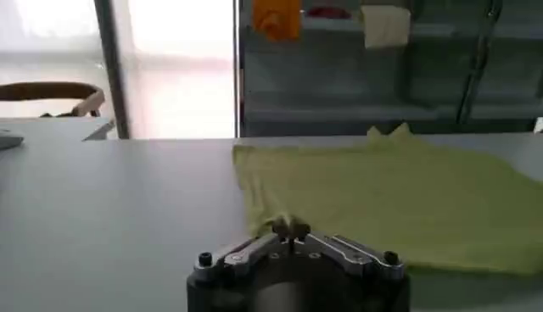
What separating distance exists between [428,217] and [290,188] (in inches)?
7.44

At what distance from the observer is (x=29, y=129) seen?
654 mm

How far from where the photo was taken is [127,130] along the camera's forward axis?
171.3 cm

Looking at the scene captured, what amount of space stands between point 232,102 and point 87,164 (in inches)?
49.86

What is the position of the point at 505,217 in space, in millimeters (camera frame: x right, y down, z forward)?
(309, 77, 369)

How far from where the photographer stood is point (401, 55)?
154.4cm

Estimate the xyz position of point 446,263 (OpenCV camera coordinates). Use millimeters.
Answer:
(179, 106, 284)

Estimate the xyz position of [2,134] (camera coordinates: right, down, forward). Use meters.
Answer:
(-0.520, -0.049, 0.536)

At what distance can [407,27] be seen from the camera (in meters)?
1.135

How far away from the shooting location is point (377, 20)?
3.631 ft

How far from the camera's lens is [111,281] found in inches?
9.92

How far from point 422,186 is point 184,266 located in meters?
0.371

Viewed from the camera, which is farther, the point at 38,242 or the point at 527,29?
the point at 527,29

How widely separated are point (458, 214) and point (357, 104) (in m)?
1.042

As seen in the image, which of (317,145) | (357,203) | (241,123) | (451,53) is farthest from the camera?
(451,53)

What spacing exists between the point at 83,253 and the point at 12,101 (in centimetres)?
171.3

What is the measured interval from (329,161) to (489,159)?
0.331m

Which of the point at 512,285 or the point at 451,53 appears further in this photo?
the point at 451,53

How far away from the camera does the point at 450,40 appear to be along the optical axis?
1.493 metres

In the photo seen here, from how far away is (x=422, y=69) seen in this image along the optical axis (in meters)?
1.542

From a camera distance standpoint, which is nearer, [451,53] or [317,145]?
[317,145]

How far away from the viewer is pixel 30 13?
1463mm

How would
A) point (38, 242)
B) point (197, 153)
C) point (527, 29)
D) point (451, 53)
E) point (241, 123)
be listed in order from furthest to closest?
point (451, 53), point (527, 29), point (241, 123), point (197, 153), point (38, 242)
